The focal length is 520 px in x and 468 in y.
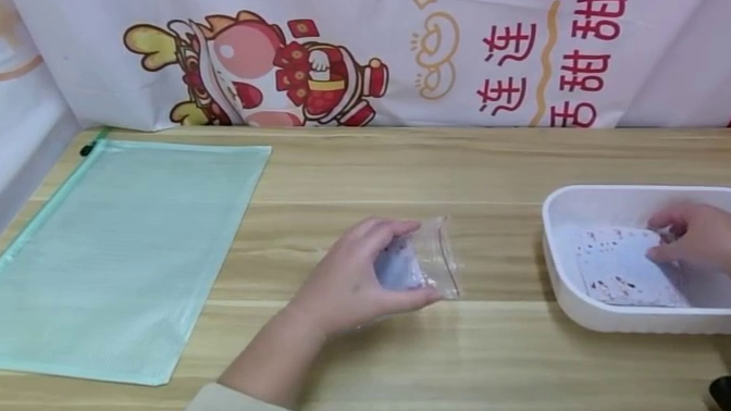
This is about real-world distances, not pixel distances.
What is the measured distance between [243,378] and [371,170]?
33.6 cm

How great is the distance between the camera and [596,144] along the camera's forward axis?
697 mm

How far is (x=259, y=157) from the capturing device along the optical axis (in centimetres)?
68.2

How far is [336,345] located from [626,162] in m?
0.448

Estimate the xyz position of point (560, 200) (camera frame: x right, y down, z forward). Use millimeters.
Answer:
(202, -6, 531)

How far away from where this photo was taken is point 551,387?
18.25 inches

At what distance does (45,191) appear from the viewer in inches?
26.18

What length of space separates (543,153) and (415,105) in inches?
7.52

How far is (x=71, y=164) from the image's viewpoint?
27.28 inches

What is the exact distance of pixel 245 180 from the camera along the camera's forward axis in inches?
25.88

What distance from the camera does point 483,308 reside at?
519 millimetres

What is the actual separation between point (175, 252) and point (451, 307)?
30.4 cm

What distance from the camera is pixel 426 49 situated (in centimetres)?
65.8

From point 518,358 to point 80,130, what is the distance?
66.0 cm

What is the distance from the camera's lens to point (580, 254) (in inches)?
22.10

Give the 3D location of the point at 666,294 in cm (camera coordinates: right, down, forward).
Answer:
(29.9, 9.8, 51.5)

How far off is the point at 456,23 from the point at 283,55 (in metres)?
0.231

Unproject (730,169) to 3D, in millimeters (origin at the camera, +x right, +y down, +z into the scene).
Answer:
(465, -50, 635)

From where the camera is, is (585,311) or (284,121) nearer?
(585,311)
